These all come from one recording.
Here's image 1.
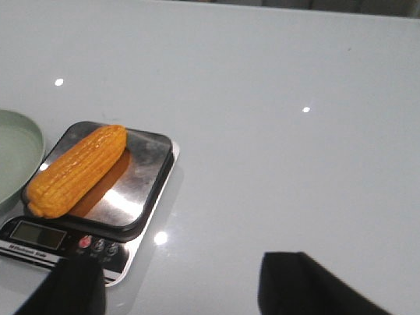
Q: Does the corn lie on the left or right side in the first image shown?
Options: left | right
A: left
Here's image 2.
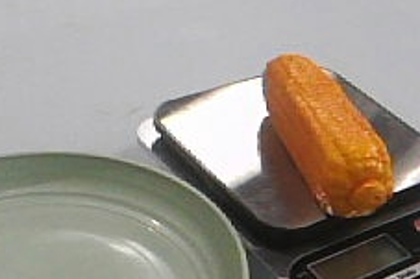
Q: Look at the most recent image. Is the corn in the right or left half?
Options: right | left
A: right
